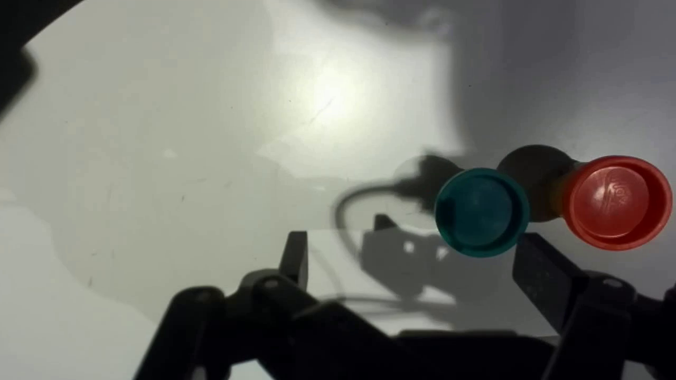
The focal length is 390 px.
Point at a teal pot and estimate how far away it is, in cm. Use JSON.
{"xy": [481, 212], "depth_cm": 22.2}
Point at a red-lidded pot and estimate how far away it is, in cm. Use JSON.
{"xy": [616, 203], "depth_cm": 20.8}
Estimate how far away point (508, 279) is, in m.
0.28
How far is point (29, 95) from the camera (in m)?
0.31
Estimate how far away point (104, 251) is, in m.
0.32
